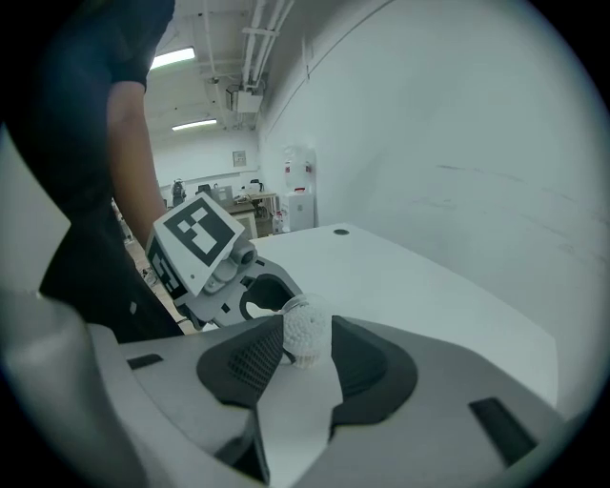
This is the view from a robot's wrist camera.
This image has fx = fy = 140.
> Give me the depth of the spot at pixel column 341, row 304. Answer in inches. Leave out the unit.
10.8
> Range to the spot at pixel column 319, row 270? Answer in inches. Leave out the unit.
15.1
> Give me the direct distance from the spot at pixel column 341, row 304 to the spot at pixel column 405, row 283. Answer in inches. Leave out the unit.
6.9
> Measure how far the spot at pixel column 404, row 175 and the spot at pixel column 422, row 243 are from each other. Answer in inches. Leave out the unit.
13.0
